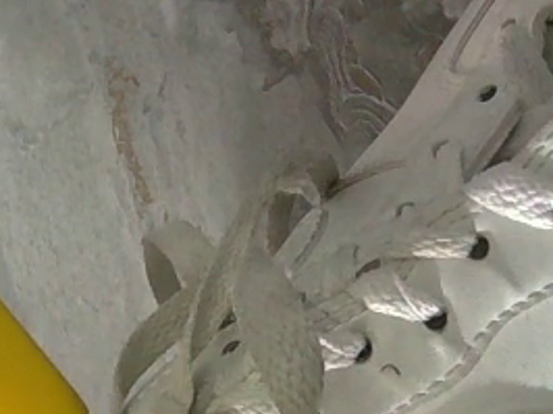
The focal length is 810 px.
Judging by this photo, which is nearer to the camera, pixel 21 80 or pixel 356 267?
pixel 356 267

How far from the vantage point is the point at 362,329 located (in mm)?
127

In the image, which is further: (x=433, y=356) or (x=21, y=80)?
(x=21, y=80)

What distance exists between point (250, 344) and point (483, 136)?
5.2 centimetres

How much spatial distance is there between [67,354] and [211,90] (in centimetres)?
12.4

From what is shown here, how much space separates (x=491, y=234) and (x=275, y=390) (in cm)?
4.1

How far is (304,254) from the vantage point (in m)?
0.148

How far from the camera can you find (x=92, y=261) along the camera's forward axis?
1.084ft

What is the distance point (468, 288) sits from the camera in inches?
4.96

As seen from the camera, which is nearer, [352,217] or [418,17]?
[352,217]

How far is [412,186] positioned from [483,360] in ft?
0.112

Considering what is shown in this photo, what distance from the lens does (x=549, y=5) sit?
13.6 cm

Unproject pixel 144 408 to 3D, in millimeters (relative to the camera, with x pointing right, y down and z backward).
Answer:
(-22, 34, -138)

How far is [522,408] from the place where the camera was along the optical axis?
127 mm

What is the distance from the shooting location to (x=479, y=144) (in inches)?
5.36

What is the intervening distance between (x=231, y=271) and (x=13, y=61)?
291 mm

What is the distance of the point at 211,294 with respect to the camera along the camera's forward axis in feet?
0.467

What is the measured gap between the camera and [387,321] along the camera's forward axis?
12.6 centimetres

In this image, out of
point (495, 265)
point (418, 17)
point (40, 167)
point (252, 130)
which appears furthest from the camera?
point (40, 167)

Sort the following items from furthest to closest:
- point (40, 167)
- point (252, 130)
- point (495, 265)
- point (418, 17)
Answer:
1. point (40, 167)
2. point (252, 130)
3. point (418, 17)
4. point (495, 265)

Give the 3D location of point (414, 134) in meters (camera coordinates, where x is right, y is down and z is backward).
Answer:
(0.028, -0.015, -0.162)

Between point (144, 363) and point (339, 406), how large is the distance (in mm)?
40

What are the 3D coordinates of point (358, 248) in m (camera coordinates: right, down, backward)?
(0.014, 0.007, -0.138)
